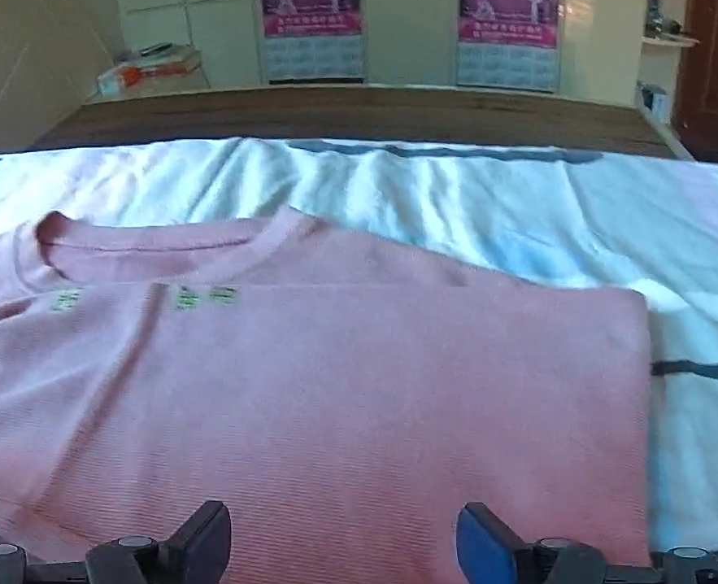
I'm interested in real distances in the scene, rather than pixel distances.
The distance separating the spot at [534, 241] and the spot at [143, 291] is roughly 21.7 centimetres.
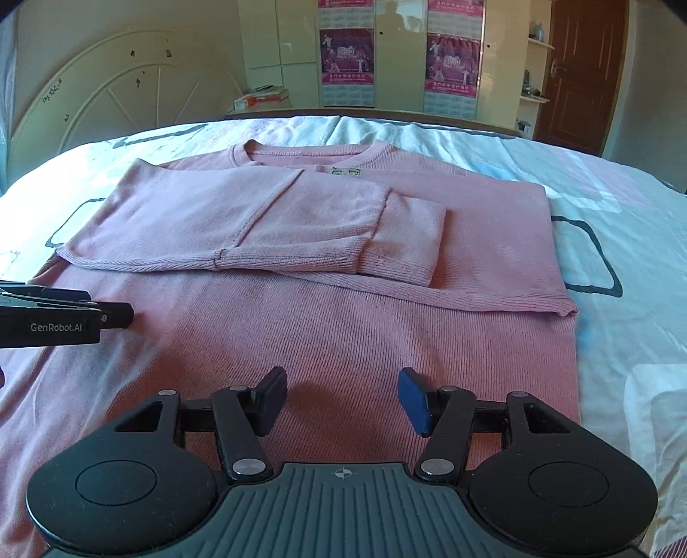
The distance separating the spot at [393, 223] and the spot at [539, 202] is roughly 16.4 centimetres.
